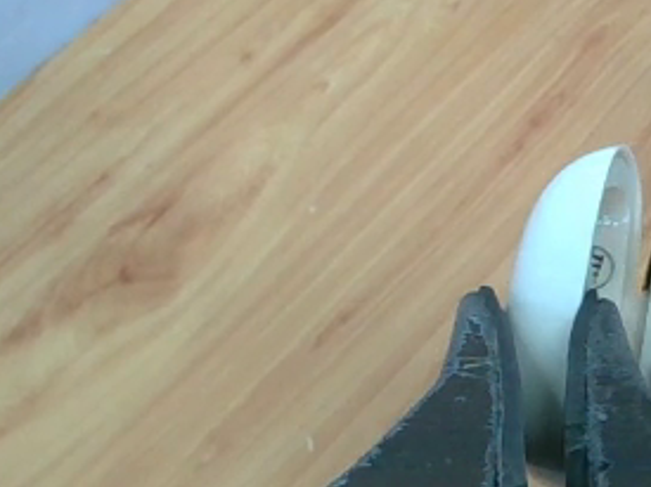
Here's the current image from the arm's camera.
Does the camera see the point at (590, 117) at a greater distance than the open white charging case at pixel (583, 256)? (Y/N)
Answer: Y
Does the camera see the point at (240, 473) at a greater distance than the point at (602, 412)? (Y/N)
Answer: Y
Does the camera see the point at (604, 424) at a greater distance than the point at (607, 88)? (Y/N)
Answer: N
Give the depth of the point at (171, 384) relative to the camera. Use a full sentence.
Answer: The camera is separated from the point at (171, 384) by 53.2 cm.
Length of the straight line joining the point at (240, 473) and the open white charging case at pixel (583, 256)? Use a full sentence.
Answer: The vector from the point at (240, 473) to the open white charging case at pixel (583, 256) has a length of 38.5 cm.
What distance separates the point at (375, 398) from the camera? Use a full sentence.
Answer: From where the picture was taken, the point at (375, 398) is about 49.7 cm away.
